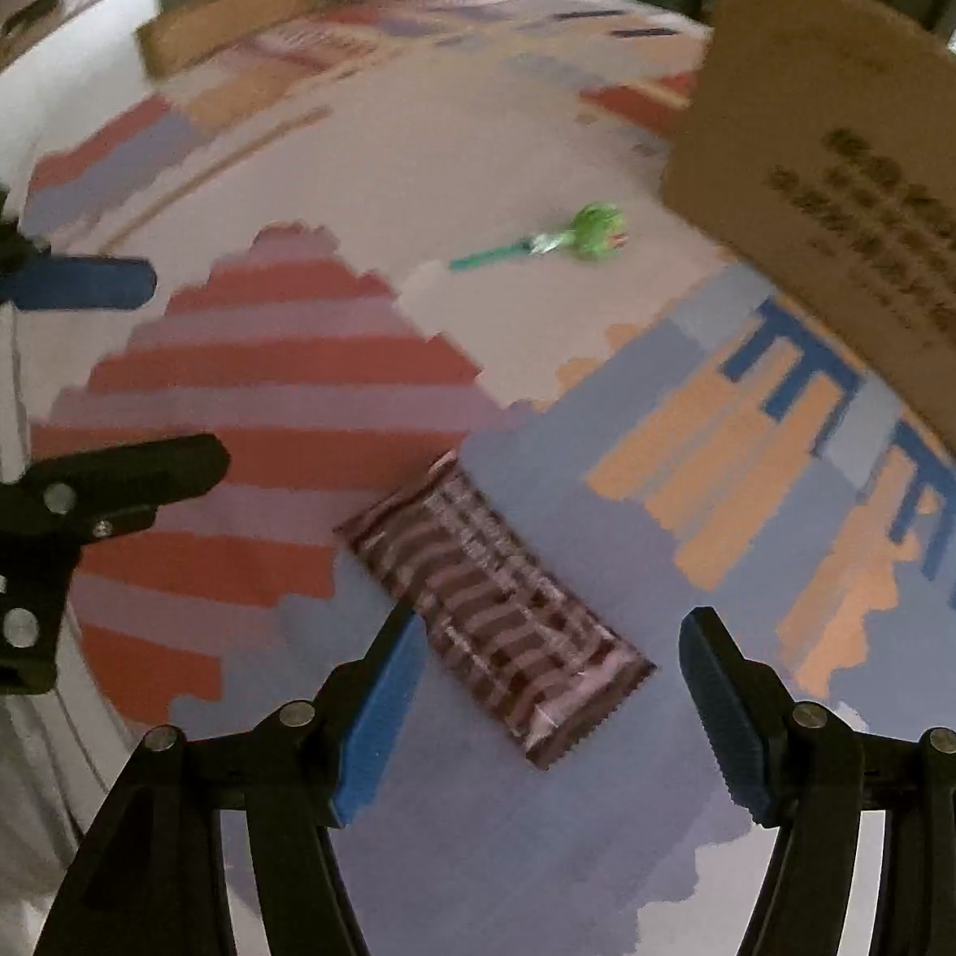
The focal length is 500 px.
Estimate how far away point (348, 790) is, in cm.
6.4
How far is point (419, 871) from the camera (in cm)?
11.3
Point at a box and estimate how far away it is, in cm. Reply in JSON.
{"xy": [836, 149], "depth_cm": 14.1}
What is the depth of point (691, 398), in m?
0.18
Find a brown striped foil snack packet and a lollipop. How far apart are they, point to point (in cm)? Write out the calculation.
Brown striped foil snack packet: pixel (525, 645), depth: about 13.8 cm
Lollipop: pixel (597, 230), depth: about 19.2 cm
Offset in the image plane: about 15.4 cm
Depth offset = 19.2 - 13.8 = 5.4 cm
Distance = sqrt(offset in the image plane^2 + depth offset^2) = sqrt(15.4^2 + 5.4^2) = 16.3 cm
